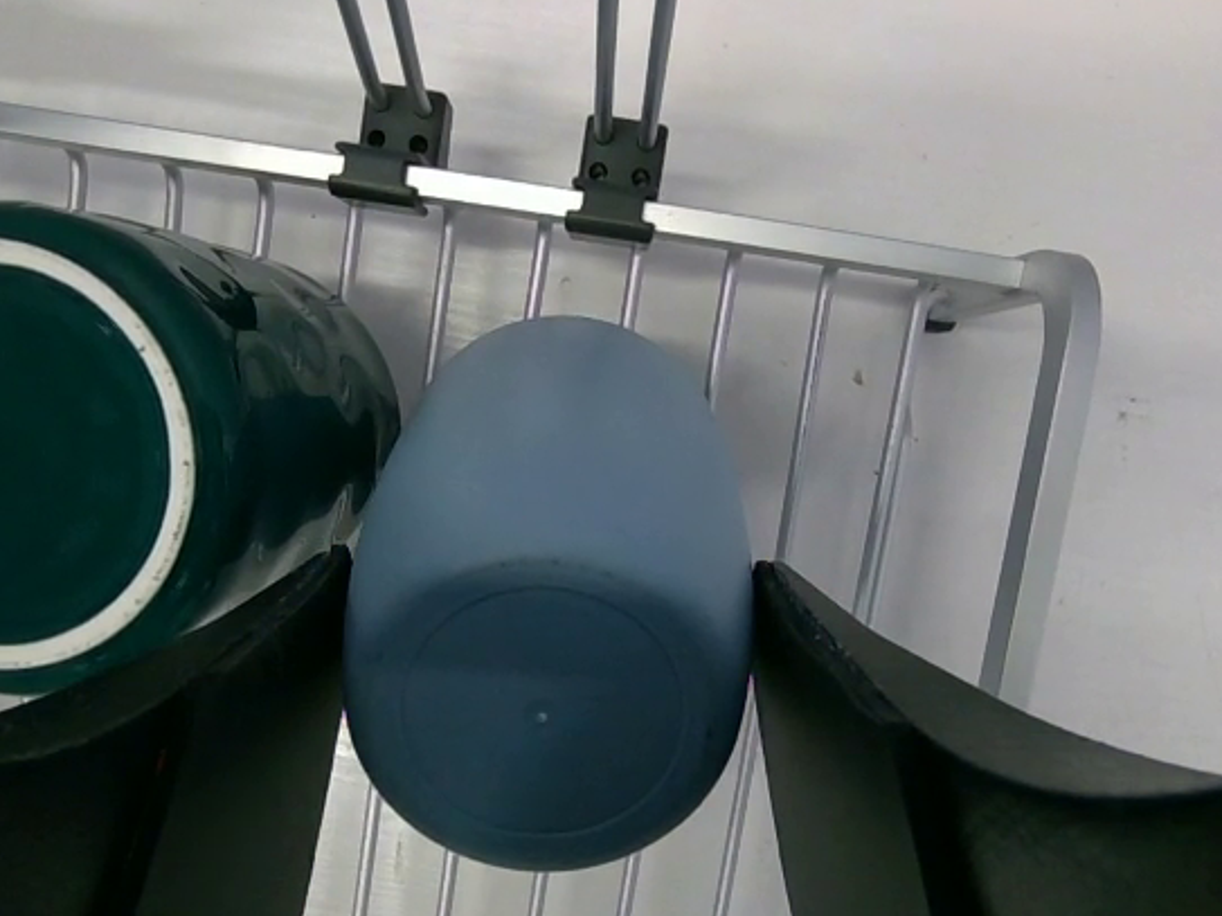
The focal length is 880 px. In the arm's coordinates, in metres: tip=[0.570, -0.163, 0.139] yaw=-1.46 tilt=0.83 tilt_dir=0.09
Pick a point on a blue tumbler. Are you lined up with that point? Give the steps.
Blue tumbler: at (545, 633)
Going straight down, the gripper lands at: (555, 576)
Offset right in the picture ≈ -0.001 m
Offset up in the picture ≈ -0.001 m
Picture right, in the arm's axes = (cos(yaw), sin(yaw)) = (cos(-1.46), sin(-1.46)) = (0.111, -0.994)
Picture up, in the arm's axes = (-sin(yaw), cos(yaw)) = (0.994, 0.111)
Move = offset right × picture right + offset up × picture up = -0.001 × (0.111, -0.994) + (-0.001) × (0.994, 0.111) = (-0.001, 0.001) m
New position = tip + move = (0.570, -0.163) + (-0.001, 0.001) = (0.569, -0.162) m
Length of the move = √((-0.001)² + 0.001²) = 0.001 m
Lined up (within 0.02 m)? 0.001 < 0.02, so yes
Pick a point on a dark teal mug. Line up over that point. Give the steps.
Dark teal mug: at (131, 419)
Going straight down, the gripper lands at: (555, 576)
Offset right in the picture ≈ -0.067 m
Offset up in the picture ≈ 0.026 m
Picture right, in the arm's axes = (cos(yaw), sin(yaw)) = (cos(-1.46), sin(-1.46)) = (0.111, -0.994)
Picture up, in the arm's axes = (-sin(yaw), cos(yaw)) = (0.994, 0.111)
Move = offset right × picture right + offset up × picture up = -0.067 × (0.111, -0.994) + 0.026 × (0.994, 0.111) = (0.018, 0.069) m
New position = tip + move = (0.570, -0.163) + (0.018, 0.069) = (0.588, -0.094) m
Length of the move = √(0.018² + 0.069²) = 0.071 m
Lined up already (within 0.02 m)? 0.071 ≥ 0.02, so no
